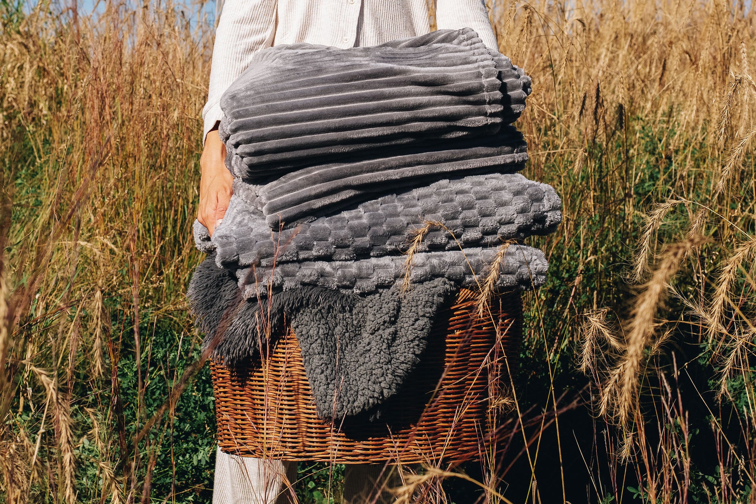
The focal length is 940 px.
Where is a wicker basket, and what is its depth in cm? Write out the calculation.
Position in the image: (406, 418)
Endpoints: (217, 432), (510, 364)
Span in the image = sqrt((510 - 217)^2 + (432 - 364)^2) = 301 px
Actual span ≈ 42.0 cm
Distance from the camera = focal length * actual span / span in the image = 940 * 42.0 / 301 = 131.2 cm
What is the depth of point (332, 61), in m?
1.27
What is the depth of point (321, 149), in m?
1.25
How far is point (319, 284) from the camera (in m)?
1.26
